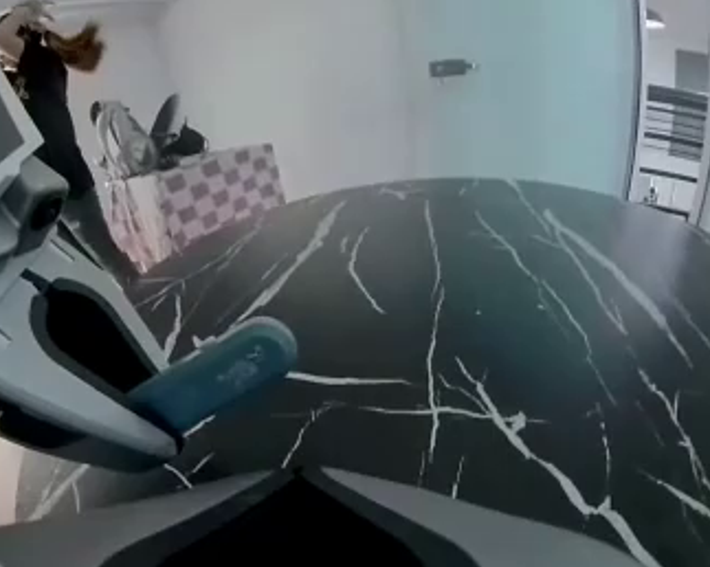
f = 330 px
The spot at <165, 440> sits 0.12 meters from the camera.
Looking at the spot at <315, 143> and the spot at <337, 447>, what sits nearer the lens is the spot at <337, 447>.
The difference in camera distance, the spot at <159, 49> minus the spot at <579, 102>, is 1.04 meters.
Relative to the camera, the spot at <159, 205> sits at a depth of 1.23 meters.
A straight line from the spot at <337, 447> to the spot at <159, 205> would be 1.41 meters long.
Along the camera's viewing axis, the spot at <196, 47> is 2.12 meters out.
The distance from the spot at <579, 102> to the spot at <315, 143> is 1.47 meters.
